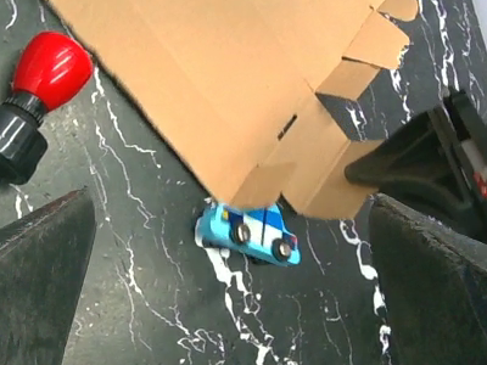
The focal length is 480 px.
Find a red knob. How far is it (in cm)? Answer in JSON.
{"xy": [55, 66], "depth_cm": 24.1}
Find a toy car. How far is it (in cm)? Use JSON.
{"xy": [258, 234], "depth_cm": 32.3}
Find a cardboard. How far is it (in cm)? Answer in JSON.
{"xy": [234, 5], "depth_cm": 36.5}
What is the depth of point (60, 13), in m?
0.28
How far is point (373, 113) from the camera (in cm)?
46.2
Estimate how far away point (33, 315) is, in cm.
10.5
